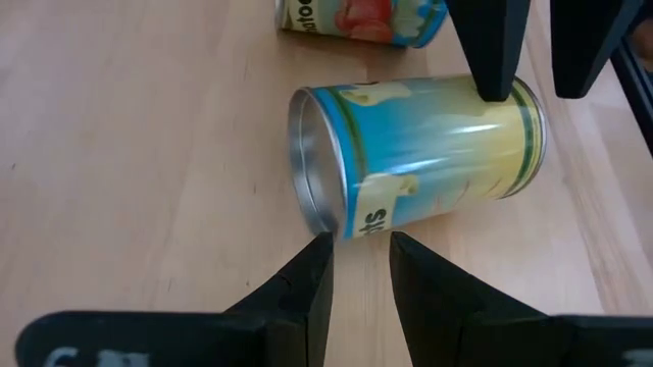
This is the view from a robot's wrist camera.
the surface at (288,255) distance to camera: 0.160 metres.
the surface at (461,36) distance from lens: 0.135 metres.
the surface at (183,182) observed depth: 0.163 metres.
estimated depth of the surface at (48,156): 0.153 metres.
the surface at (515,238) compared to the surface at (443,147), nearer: The surface at (443,147).
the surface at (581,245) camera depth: 0.202 metres.
